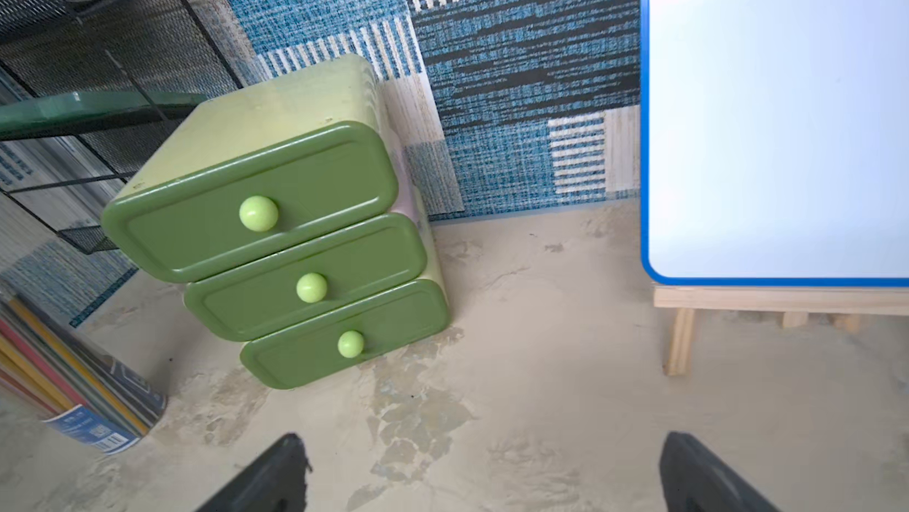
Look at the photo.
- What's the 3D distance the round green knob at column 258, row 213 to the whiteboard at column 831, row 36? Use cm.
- 37.5cm
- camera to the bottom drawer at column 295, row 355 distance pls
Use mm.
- 371mm
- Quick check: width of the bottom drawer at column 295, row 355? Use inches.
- 2.3in
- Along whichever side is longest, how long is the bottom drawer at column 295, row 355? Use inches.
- 7.9in
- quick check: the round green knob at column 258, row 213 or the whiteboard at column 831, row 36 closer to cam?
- the whiteboard
